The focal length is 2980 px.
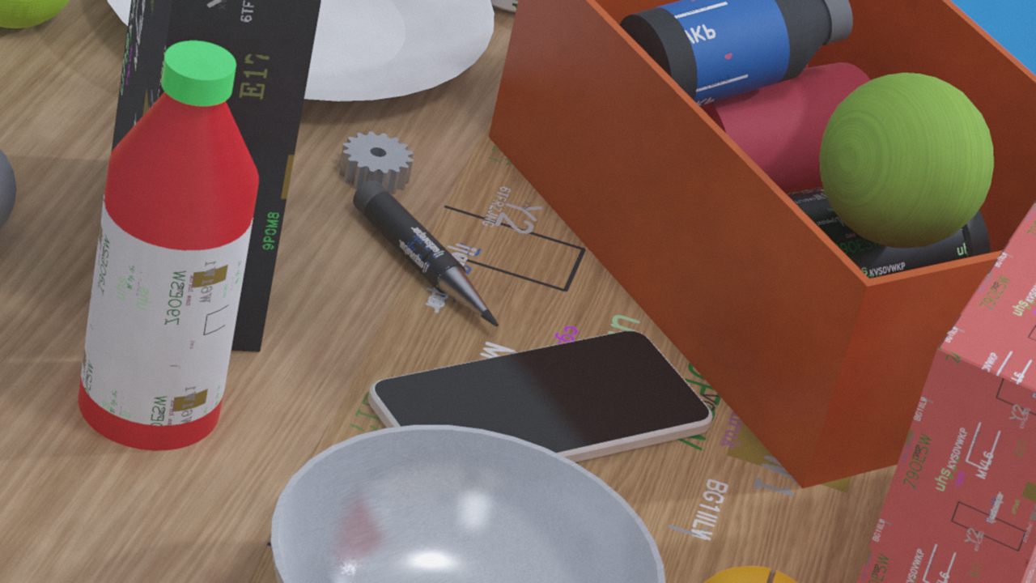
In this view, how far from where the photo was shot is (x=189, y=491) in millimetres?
1320

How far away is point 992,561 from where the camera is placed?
1.187 meters

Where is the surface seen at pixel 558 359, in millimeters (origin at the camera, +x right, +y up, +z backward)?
(20, -33, -1435)

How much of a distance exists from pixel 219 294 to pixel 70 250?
173mm

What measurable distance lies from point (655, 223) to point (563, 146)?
8.5 centimetres

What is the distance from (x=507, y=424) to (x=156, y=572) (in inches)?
7.72

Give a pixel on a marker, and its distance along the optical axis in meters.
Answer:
(418, 246), 1.476 meters

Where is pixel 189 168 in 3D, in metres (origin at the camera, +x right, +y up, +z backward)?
(-0.139, 0.052, -1.259)

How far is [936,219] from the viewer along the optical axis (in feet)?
4.563

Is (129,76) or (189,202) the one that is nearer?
(189,202)

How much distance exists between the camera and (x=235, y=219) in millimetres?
1277

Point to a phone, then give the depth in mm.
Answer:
(555, 397), 1410 mm

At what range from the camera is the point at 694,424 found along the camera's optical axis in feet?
4.641

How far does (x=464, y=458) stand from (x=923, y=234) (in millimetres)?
254

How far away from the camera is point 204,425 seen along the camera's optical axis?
1346 mm

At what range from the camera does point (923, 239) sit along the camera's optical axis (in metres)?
1.402

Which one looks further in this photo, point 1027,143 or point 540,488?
point 1027,143

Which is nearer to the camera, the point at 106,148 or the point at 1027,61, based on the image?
the point at 106,148

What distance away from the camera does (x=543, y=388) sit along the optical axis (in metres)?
1.414
